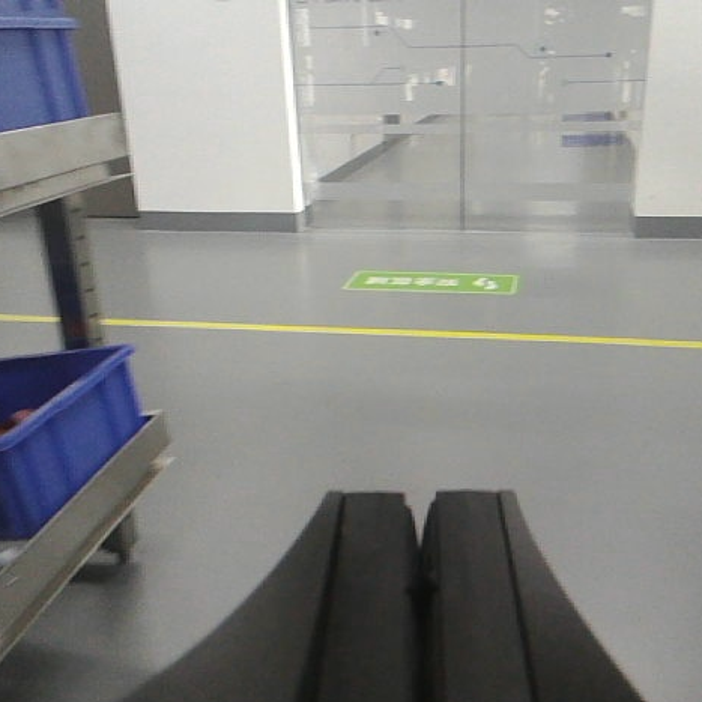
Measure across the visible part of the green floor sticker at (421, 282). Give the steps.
Real size: about 72.4 cm
Opposite edges: (348, 280), (517, 285)
Apparent size = sqrt((517 - 348)^2 + (285 - 280)^2) = 169 px
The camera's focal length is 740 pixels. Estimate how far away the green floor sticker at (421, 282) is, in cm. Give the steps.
Distance from the camera = focal length * real size / apparent size = 740 * 72.4 / 169 = 317.0 cm
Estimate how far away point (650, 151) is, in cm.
360.1
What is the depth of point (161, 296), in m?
3.09
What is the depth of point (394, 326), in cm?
269.4
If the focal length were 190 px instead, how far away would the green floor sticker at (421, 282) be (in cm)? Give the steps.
Distance from the camera = focal length * real size / apparent size = 190 * 72.4 / 169 = 81.4 cm
